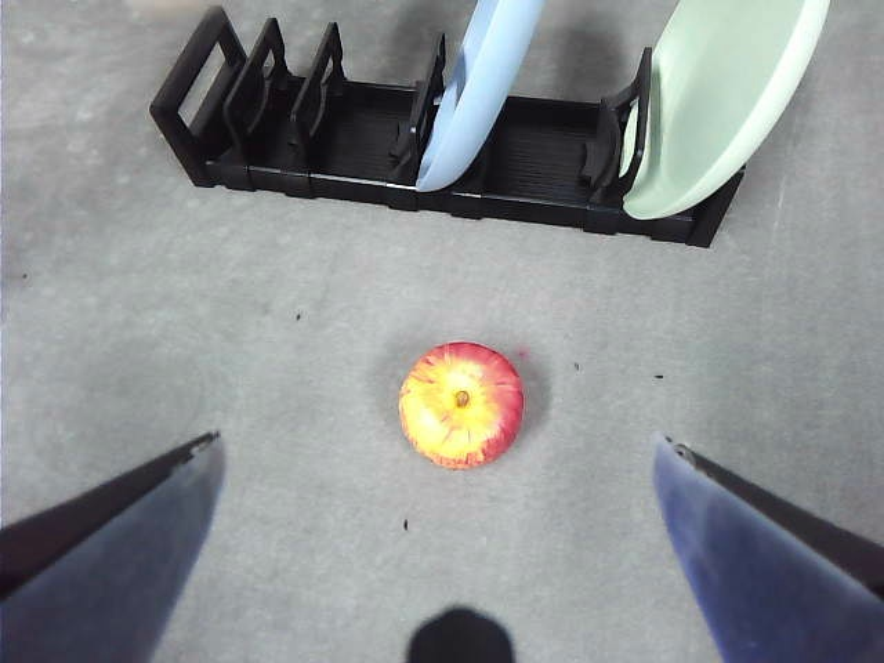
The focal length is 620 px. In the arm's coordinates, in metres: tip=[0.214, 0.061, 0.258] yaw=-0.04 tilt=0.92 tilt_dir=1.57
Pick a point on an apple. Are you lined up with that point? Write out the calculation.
Apple: at (462, 406)
Where the gripper would land if lowered vertically: (468, 609)
Gap right in the image ≈ -0.003 m
Gap up in the image ≈ 0.093 m
Image right, in the arm's axes = (cos(yaw), sin(yaw)) = (cos(-0.04), sin(-0.04)) = (0.999, -0.040)
Image up, in the arm's axes = (-sin(yaw), cos(yaw)) = (0.040, 0.999)
Move = gap right × image right + gap up × image up = -0.003 × (0.999, -0.040) + 0.093 × (0.040, 0.999) = (0.001, 0.093) m
Target = tip + move = (0.214, 0.061) + (0.001, 0.093) = (0.215, 0.154) m
Length of the move = √(0.001² + 0.093²) = 0.093 m
Lined up (within 0.02 m)? 0.093 ≥ 0.02, so no
